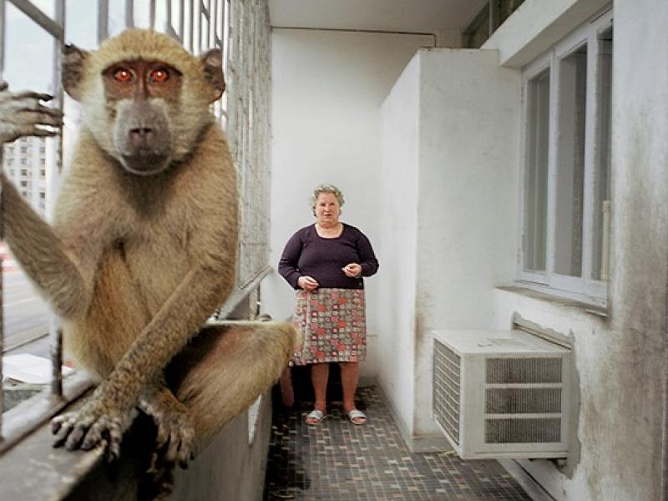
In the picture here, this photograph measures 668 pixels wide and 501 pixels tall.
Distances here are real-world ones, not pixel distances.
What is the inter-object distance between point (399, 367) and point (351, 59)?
3.10 meters

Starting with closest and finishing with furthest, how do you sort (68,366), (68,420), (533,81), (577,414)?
(68,420), (68,366), (577,414), (533,81)

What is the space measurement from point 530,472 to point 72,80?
3298 mm

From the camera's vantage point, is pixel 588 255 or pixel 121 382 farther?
pixel 588 255

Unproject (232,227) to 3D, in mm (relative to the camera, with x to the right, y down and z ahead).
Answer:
(-208, -47, 1300)

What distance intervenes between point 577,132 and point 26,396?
3206mm

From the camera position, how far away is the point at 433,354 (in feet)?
12.6

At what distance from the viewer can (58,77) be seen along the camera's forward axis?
1.30 m

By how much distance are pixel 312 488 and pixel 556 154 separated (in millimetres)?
2411

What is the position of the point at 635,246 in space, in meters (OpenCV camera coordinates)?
(1.19, -0.01, 2.50)

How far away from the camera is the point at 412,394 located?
4449mm

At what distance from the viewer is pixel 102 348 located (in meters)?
1.23

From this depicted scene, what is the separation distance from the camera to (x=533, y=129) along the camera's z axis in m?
4.19

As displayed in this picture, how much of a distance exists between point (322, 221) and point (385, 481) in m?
2.02

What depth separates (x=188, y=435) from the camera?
1.23 meters

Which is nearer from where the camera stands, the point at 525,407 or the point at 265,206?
the point at 525,407

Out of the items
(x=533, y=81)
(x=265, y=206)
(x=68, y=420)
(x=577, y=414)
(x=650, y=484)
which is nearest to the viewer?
(x=68, y=420)

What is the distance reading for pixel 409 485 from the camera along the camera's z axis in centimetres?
371

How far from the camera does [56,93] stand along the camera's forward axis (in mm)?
1279

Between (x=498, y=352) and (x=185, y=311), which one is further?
(x=498, y=352)

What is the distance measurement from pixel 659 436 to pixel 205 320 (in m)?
1.85

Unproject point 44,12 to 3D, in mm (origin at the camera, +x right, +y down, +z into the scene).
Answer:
(-554, -456, 1211)

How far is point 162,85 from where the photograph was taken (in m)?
1.15
